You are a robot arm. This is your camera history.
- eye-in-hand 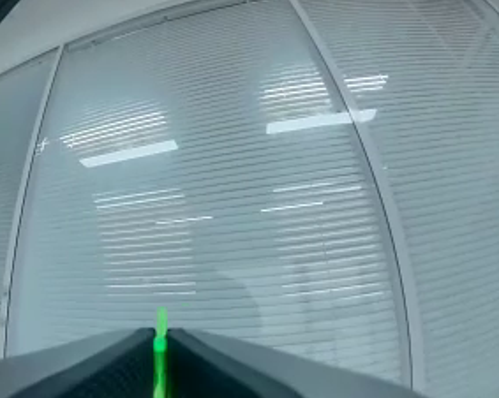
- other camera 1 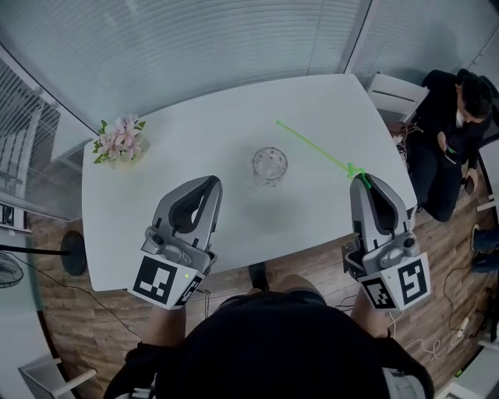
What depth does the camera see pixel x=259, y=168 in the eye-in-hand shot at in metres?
0.734 m
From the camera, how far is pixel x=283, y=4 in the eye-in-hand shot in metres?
1.009 m
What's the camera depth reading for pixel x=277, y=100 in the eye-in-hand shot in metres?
0.816 m
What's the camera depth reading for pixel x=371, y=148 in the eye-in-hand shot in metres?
0.738 m
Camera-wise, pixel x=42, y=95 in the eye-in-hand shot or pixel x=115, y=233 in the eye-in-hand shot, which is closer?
pixel x=115, y=233 in the eye-in-hand shot
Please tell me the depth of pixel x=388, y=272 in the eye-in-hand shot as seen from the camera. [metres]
0.629 m
